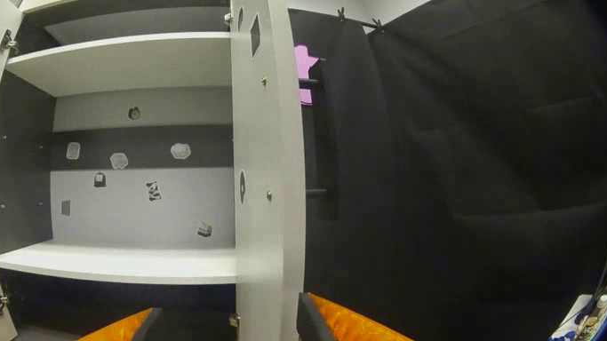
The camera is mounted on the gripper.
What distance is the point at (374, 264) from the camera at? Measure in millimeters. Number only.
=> 1120
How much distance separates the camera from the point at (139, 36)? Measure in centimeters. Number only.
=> 44.0
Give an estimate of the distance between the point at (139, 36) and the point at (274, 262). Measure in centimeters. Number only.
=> 53.7
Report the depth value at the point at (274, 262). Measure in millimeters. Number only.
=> 217
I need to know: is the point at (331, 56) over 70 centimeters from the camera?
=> Yes
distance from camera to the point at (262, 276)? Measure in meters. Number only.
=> 0.256
